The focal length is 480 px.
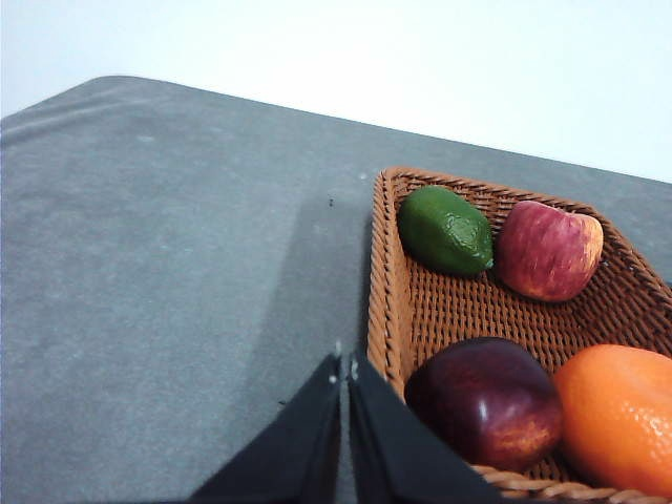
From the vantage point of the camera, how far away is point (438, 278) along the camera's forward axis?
1.218ft

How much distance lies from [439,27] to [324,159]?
25.3 cm

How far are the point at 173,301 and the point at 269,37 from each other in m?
0.483

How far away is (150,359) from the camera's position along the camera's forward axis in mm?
268

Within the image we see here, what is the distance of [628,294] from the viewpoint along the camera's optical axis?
0.334 m

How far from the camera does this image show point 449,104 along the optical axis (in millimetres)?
701

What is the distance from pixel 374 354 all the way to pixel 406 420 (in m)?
0.126

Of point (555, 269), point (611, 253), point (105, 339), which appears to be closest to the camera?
point (105, 339)

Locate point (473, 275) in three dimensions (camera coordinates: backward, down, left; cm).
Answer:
(-38.3, 1.9, -9.9)

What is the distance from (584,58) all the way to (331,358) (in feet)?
2.268

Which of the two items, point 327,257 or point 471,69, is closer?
point 327,257

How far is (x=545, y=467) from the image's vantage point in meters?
0.234

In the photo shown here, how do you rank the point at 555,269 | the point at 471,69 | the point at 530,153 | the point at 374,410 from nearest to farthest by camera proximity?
1. the point at 374,410
2. the point at 555,269
3. the point at 471,69
4. the point at 530,153

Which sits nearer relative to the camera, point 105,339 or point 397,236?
point 105,339

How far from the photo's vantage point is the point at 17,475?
200 mm

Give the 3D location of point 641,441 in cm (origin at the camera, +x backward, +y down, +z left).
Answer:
(-20.2, 8.0, -12.3)

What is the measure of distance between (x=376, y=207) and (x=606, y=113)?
1.730 ft

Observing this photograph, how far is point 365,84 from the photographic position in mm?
691

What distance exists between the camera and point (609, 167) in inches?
29.18

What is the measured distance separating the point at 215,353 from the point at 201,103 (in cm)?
48.3

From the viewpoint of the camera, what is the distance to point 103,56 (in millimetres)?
689

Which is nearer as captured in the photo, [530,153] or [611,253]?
[611,253]

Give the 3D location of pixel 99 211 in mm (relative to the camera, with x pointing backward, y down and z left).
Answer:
(-383, -32, 200)
